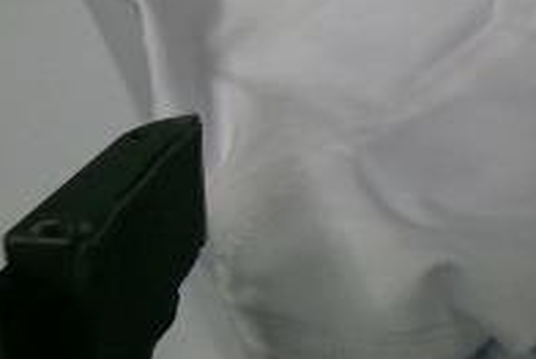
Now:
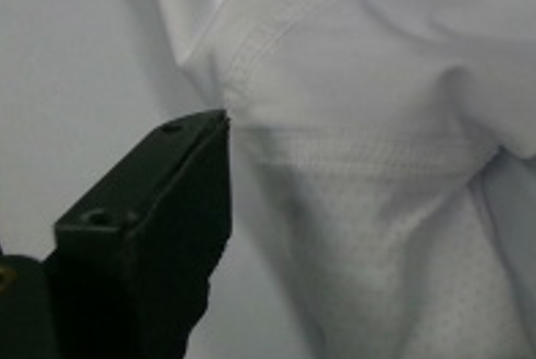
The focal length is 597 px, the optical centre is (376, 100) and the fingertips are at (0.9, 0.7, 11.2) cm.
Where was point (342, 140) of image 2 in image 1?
[323, 338]
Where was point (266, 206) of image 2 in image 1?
out of view
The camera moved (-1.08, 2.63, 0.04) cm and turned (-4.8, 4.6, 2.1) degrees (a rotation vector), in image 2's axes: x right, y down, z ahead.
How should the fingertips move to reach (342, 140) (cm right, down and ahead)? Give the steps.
Same point in image 1: (323, 338)
Lens distortion: small
Without the rotation = (323, 338) rotated by (4.8, -4.6, -2.1) degrees = (284, 286)
Disparity in y = 286 − 140 = 146 px
Pixels from centre = 286 − 100 = 186 px
Depth = (focal length × move down − pixels from centre × move ahead) ÷ disparity = (597 × 2.63 − 186 × 0.04) ÷ 146 = (1570.11 − 7.44) ÷ 146 = 1562.67 ÷ 146 = 10.7 cm
Right of the camera = (x − centre x) × depth ÷ focal length = (342 − 376) × 10.7 ÷ 597 = -0.6 cm
Down from the camera = (y − centre y) × depth ÷ focal length = (140 − 100) × 10.7 ÷ 597 = 0.7 cm
From the fingertips = (right, down, depth) − fingertips = (-0.6, 0.7, 10.7) − (0.9, 0.7, 11.2) = (-1.5, 0.0, -0.5) cm
Would the fingertips close on that exact spot? yes
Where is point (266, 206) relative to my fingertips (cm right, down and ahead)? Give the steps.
Same point in image 1: out of view, so can't triangulate
Depth by eye ≈ 13.0 cm
Right of the camera = (x − centre x) × depth ÷ focal length = (266 − 376) × 13.0 ÷ 597 = -2.4 cm
Down from the camera = (y − centre y) × depth ÷ focal length = (206 − 100) × 13.0 ÷ 597 = 2.3 cm
From the fingertips = (right, down, depth) − fingertips = (-2.4, 2.3, 13.0) − (0.9, 0.7, 11.2) = (-3.3, 1.6, 1.8) cm
Would the fingertips close on that exact spot? no
